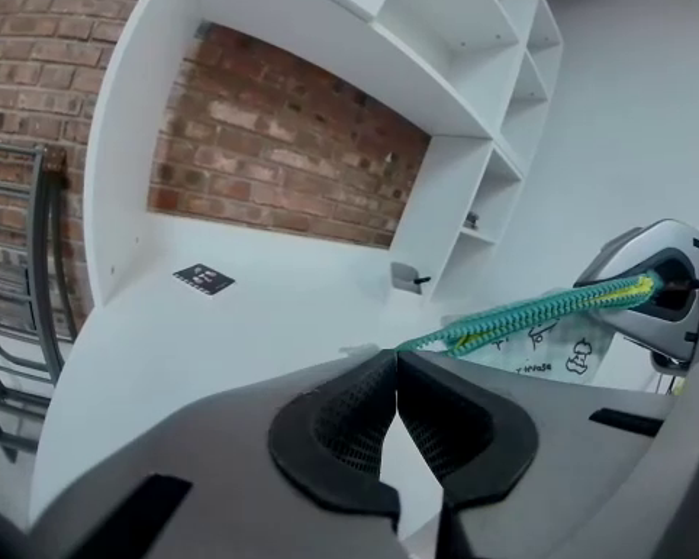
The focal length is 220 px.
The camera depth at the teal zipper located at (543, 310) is 9.6 cm.
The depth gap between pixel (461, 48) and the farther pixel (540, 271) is 19.8 cm.
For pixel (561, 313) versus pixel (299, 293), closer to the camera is pixel (561, 313).
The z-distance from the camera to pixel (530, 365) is 11.2 cm.
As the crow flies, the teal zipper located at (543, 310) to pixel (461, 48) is 82.2 cm.
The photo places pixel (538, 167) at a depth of 53.4 cm.
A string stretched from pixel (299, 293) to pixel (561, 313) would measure 45.7 cm.
